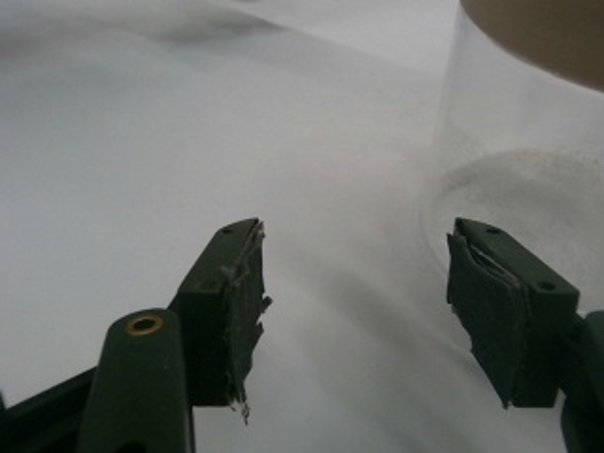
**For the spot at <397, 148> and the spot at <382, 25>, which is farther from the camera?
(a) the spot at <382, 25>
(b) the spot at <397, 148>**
a

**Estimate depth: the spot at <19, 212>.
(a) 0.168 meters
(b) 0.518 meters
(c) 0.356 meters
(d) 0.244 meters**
a

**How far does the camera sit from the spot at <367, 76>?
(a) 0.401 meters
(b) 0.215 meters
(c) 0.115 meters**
b

